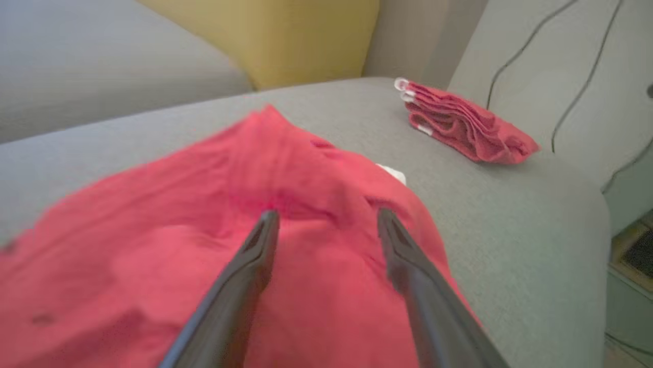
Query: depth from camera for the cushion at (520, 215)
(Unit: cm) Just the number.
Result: 26.0
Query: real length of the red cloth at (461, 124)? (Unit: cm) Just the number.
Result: 16.4
